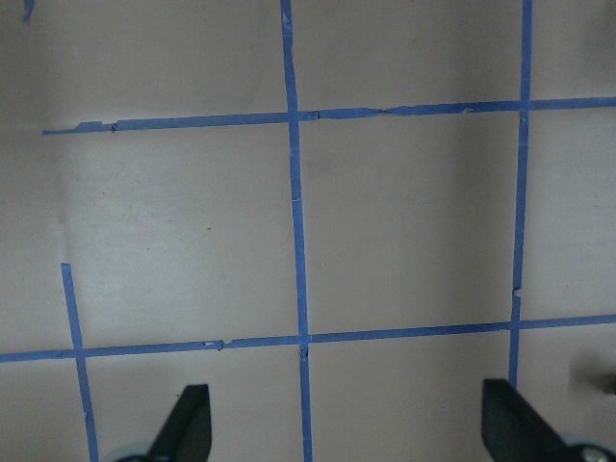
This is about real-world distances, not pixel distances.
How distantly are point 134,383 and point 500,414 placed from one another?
1.516 feet

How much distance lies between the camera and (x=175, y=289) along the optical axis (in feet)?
1.578

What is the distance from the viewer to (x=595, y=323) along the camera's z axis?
0.507 m

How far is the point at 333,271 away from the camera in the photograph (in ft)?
1.589

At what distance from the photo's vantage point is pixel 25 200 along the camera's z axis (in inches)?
18.01

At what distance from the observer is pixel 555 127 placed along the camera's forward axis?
464 millimetres

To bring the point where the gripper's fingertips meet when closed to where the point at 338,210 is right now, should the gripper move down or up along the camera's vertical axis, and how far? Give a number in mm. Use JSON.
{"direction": "up", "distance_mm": 80}

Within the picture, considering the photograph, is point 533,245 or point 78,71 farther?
point 533,245

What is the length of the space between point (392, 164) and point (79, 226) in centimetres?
33.1

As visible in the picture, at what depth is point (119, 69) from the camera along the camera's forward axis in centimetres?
43.8

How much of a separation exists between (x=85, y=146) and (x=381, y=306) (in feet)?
1.152

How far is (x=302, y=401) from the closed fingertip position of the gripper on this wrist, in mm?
378

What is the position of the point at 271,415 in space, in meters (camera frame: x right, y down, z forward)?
(-0.044, 0.211, 0.513)

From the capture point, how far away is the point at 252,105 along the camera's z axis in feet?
1.473

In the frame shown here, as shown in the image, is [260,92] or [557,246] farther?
[557,246]

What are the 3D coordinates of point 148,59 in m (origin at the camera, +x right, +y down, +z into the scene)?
(-0.158, -0.168, 0.437)

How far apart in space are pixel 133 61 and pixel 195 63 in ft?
0.199

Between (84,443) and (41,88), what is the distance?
391mm

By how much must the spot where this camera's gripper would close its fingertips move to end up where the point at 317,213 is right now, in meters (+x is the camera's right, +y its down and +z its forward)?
(-0.004, -0.076, 0.312)

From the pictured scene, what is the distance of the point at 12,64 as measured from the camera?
433 millimetres

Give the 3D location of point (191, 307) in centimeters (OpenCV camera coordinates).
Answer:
(-12.9, 8.3, 48.5)

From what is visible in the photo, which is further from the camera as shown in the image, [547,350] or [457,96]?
[547,350]

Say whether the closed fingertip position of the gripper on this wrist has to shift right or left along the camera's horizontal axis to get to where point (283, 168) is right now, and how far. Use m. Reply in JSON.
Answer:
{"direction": "left", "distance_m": 0.039}

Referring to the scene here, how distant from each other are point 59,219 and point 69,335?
5.01 inches

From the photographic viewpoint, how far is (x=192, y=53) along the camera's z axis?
437 mm
